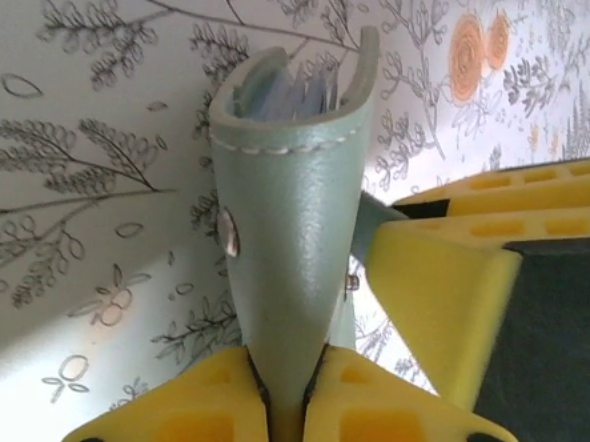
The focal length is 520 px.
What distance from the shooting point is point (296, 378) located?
0.257 feet

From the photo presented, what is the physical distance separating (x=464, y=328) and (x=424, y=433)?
32 mm

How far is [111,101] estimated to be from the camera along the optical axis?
0.333 ft

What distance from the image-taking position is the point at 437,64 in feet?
0.694

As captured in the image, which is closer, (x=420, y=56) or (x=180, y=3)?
(x=180, y=3)

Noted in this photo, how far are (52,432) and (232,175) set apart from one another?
75 millimetres

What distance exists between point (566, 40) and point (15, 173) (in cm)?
38.3

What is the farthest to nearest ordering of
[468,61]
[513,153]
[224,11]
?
[513,153] → [468,61] → [224,11]

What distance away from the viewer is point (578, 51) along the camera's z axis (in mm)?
396

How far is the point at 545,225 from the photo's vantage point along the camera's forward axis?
0.323 feet

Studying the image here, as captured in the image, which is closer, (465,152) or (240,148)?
(240,148)

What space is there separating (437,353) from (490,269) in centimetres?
2.2

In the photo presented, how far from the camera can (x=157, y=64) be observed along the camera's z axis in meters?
0.108

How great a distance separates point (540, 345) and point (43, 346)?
0.092 metres

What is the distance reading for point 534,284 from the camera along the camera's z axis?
0.289 feet

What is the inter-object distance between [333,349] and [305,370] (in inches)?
0.47

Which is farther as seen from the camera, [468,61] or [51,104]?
[468,61]

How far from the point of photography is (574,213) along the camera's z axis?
0.100 m

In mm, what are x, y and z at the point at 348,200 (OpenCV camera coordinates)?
(7, -3, 73)

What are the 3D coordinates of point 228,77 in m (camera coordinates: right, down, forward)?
(-0.015, -0.032, 0.115)

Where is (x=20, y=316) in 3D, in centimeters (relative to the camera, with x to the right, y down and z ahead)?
(-5.2, 1.8, 9.6)

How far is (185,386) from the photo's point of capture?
0.078 metres

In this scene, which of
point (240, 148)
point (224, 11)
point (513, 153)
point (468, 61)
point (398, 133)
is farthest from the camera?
point (513, 153)
